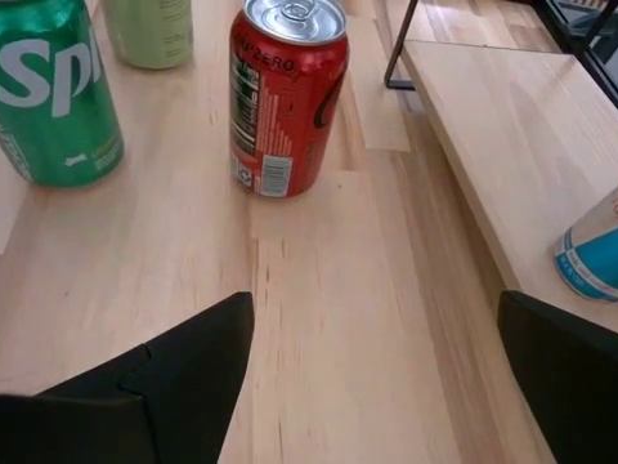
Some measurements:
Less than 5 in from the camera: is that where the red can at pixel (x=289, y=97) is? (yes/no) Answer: no
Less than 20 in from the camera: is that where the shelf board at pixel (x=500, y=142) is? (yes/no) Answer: yes
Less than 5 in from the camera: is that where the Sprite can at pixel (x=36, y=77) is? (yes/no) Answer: no
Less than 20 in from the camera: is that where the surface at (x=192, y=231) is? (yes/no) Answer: yes
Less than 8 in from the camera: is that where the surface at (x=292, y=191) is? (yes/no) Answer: no
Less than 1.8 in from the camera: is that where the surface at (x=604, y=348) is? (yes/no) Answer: no
